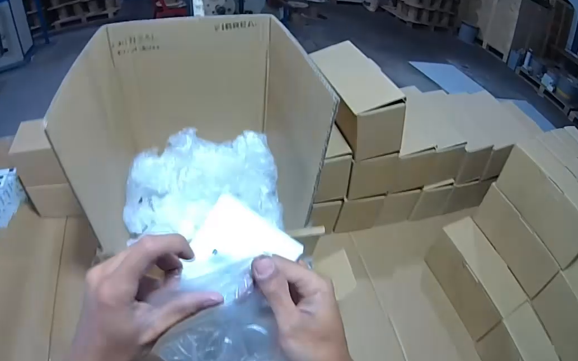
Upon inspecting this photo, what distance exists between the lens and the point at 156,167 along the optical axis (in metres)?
0.623

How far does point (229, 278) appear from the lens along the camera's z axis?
262mm

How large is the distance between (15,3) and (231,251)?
5177 mm

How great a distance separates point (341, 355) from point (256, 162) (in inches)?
17.82

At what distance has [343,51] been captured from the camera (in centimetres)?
59.9

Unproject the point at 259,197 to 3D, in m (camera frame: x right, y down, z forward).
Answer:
(-0.054, 0.031, 0.641)

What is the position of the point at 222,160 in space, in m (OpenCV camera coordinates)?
(-0.133, -0.039, 0.679)

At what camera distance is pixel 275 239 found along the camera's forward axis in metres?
0.302

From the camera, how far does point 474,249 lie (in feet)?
1.938

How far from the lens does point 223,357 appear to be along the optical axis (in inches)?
10.42

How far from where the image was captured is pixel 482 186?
75.3 centimetres

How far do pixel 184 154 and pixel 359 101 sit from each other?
13.32 inches

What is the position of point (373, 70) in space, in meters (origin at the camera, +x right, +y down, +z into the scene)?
(0.148, -0.181, 0.551)

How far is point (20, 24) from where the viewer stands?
326.6cm

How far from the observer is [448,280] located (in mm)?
602
